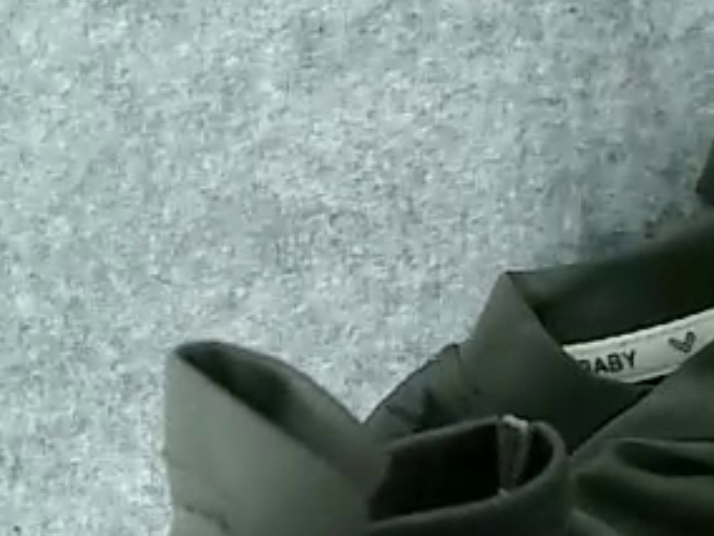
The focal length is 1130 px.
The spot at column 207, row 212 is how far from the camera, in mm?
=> 285
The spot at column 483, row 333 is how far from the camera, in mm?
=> 244
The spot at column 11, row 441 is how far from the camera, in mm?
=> 299
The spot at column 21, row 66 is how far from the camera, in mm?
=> 310
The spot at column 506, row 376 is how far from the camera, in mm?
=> 228
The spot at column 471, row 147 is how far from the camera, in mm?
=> 263
